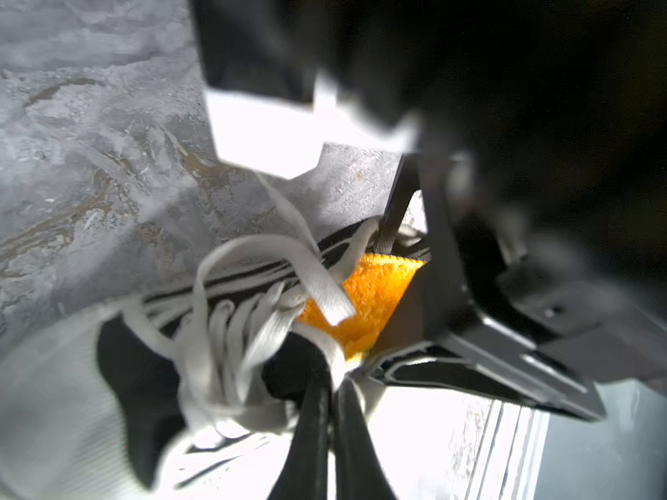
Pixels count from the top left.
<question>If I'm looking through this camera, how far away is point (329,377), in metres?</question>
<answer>0.100m</answer>
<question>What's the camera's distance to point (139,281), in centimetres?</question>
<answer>16.3cm</answer>
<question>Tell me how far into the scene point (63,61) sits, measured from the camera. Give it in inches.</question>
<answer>6.1in</answer>
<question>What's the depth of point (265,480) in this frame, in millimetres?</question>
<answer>184mm</answer>
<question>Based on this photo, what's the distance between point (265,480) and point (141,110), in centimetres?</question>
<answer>23.0cm</answer>
